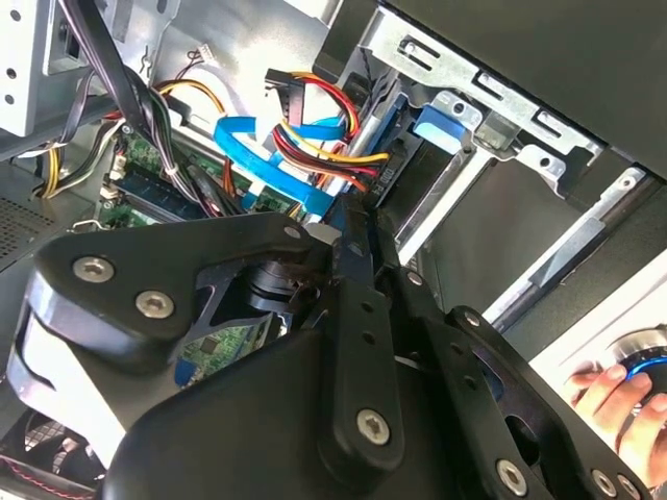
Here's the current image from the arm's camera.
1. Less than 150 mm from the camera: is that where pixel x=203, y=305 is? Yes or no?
Yes.
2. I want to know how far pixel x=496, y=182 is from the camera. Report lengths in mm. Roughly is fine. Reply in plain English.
About 264 mm from the camera.
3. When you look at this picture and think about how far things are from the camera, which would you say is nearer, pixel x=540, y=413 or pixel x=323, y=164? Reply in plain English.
That would be pixel x=540, y=413.
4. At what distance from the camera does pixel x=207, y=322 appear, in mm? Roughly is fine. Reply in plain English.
98 mm or so.
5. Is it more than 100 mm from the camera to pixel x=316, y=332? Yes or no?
No.
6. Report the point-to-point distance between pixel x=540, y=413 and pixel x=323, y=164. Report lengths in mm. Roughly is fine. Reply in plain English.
It's about 107 mm.
